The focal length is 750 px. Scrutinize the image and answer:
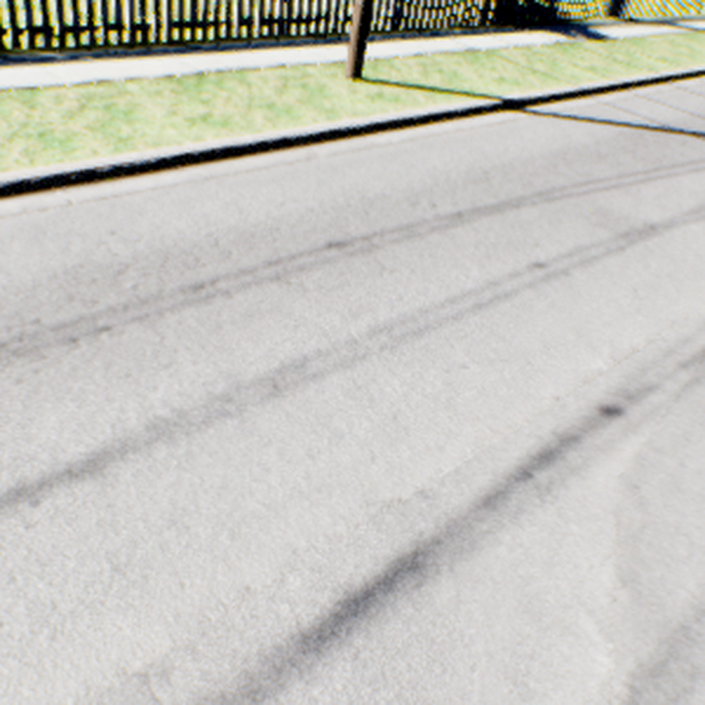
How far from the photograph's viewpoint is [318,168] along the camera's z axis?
25.8 feet

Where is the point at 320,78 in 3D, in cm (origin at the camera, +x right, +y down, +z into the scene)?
(-40, -350, 1020)

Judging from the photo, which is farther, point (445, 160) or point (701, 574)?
point (445, 160)

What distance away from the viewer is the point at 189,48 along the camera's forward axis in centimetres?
1049

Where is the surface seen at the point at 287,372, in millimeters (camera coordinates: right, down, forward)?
(-405, 147, 4775)

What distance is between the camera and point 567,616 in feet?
11.2

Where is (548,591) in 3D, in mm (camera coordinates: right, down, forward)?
(955, 1168, 3538)

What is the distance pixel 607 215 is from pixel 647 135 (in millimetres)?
3566

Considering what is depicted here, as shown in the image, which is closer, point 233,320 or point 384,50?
point 233,320

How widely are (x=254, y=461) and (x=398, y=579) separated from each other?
1.05 meters

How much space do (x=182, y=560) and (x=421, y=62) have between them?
1011 cm

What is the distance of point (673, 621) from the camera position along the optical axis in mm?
3477

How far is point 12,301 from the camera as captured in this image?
16.5ft

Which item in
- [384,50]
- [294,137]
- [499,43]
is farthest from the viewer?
[499,43]

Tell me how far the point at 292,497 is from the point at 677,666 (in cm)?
200

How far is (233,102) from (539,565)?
6.83m

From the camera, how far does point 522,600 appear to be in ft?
11.4

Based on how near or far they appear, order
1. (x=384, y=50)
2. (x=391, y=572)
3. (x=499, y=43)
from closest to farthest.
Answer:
(x=391, y=572)
(x=384, y=50)
(x=499, y=43)

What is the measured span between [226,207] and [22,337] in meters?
2.52

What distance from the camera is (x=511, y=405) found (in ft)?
15.8

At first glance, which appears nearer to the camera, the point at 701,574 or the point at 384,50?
the point at 701,574

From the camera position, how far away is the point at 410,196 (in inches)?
298

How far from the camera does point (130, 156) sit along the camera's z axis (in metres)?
7.08
